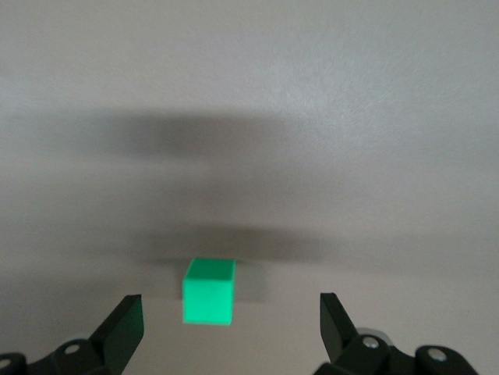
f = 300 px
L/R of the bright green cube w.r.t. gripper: Left.
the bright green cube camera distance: 214 mm.
